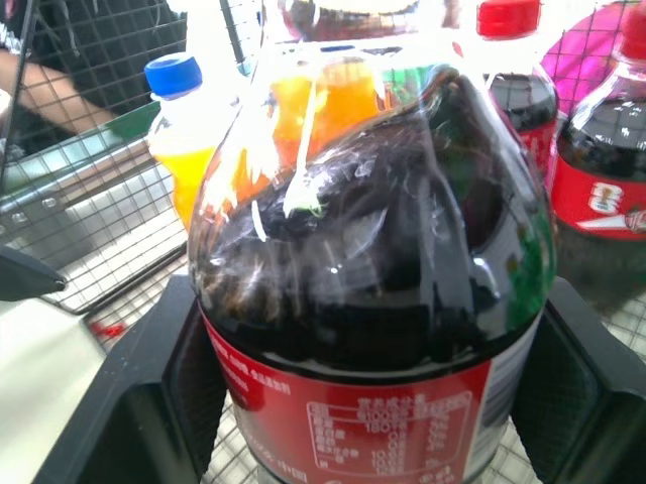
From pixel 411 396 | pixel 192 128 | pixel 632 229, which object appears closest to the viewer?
pixel 411 396

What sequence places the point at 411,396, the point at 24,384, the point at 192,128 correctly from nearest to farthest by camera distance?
the point at 411,396 → the point at 192,128 → the point at 24,384

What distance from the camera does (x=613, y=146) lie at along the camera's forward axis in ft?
0.551

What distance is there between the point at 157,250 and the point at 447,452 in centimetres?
34.5

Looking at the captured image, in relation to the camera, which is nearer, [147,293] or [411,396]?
[411,396]

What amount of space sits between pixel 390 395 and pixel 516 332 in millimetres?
20

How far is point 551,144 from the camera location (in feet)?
0.692

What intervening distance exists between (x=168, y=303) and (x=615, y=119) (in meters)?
0.194

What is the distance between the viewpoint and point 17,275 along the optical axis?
0.177 m

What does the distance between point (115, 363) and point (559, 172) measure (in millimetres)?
205

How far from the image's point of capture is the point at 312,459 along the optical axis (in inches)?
2.45

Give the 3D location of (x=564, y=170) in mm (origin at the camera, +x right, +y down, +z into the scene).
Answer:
(116, -33, 188)

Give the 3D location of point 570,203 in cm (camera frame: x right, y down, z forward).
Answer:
(12.0, -1.8, 19.0)

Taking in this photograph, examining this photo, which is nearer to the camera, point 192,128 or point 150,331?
point 150,331

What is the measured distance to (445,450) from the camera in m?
0.061

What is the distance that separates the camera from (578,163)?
0.590 feet

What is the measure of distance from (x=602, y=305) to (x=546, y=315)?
0.186 metres

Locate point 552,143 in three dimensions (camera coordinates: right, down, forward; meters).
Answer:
(0.124, -0.052, 0.211)

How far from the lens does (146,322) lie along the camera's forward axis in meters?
0.068

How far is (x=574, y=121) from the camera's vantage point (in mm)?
183

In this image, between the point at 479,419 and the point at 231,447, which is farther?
the point at 231,447

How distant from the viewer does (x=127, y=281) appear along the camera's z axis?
0.342 metres

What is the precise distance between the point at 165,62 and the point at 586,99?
212 millimetres
